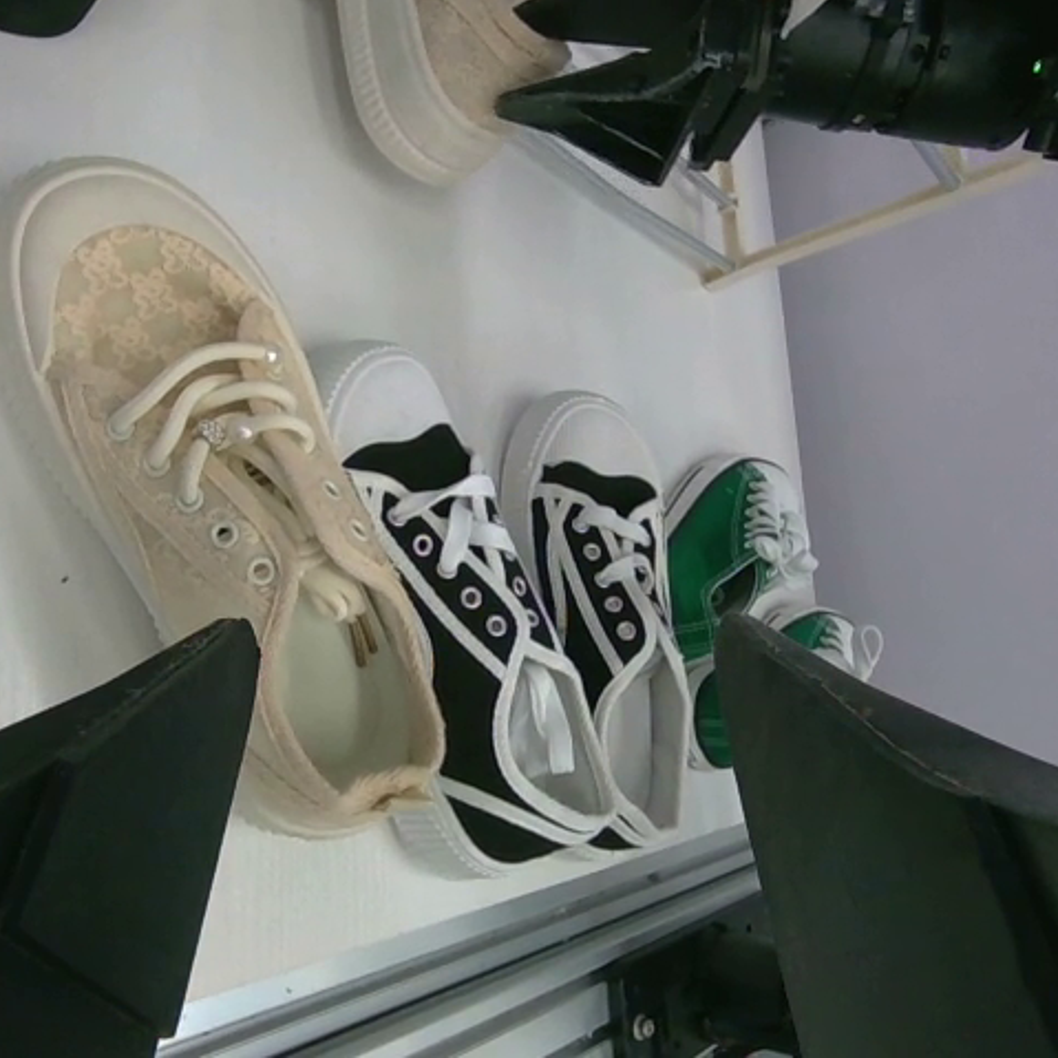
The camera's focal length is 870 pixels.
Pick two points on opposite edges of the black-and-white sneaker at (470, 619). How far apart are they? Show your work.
Physical size: about 22.1 cm
Edges: (427, 371), (514, 865)
Size in the image = sqrt((514 - 427)^2 + (865 - 371)^2) = 502 px
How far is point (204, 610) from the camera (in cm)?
26.3
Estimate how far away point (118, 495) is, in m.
0.265
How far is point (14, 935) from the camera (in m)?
0.074
